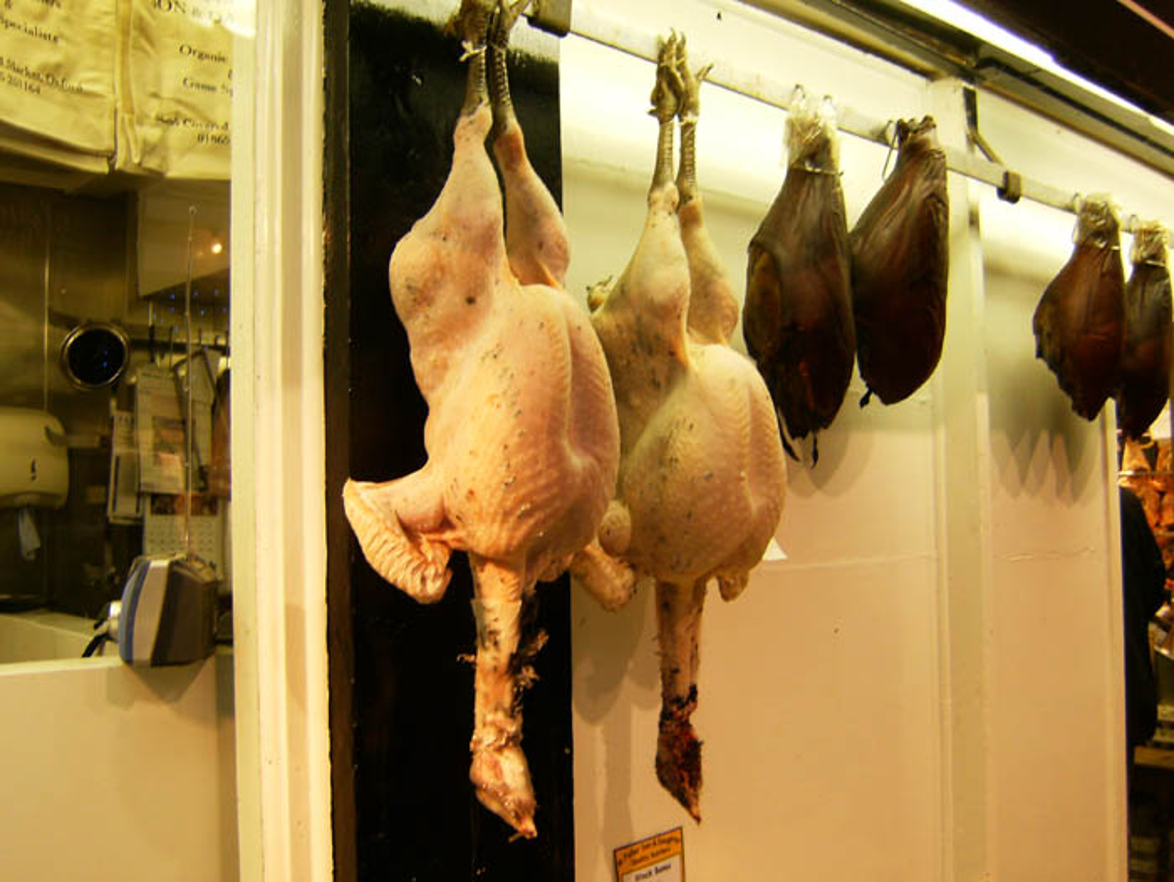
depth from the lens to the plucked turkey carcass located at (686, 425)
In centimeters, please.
166.2 centimeters.
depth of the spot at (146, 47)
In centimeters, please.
224.5 centimeters.
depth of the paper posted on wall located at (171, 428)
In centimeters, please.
268.2 centimeters.
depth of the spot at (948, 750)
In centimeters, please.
254.1 centimeters.
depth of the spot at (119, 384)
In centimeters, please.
298.4 centimeters.
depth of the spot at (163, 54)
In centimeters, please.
226.1 centimeters.
